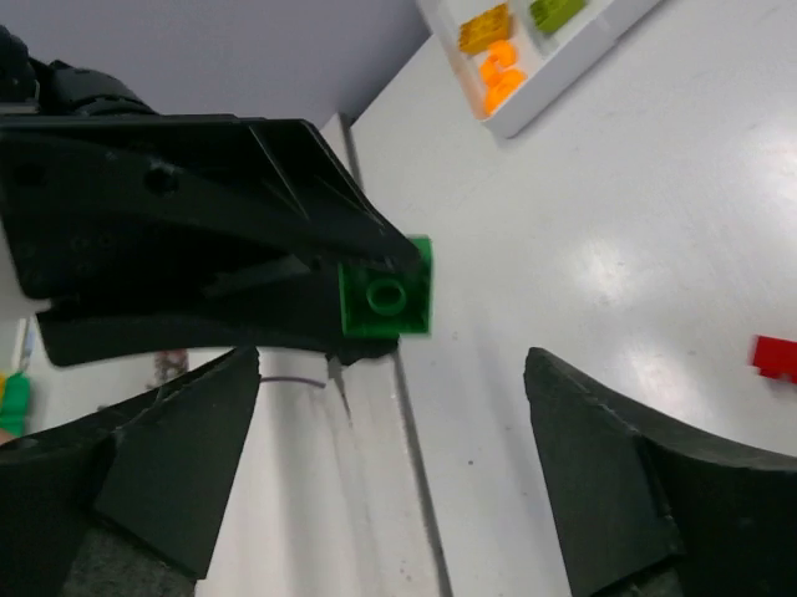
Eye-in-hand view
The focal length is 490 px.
Turn the picture upside down. Is the red lego @ [773, 353] now to the left or right of the green lego @ [382, 304]?
a. left b. right
a

In a right-to-left scan of the image, is the red lego @ [773, 353] met after or before the midpoint?
a. before b. after
a

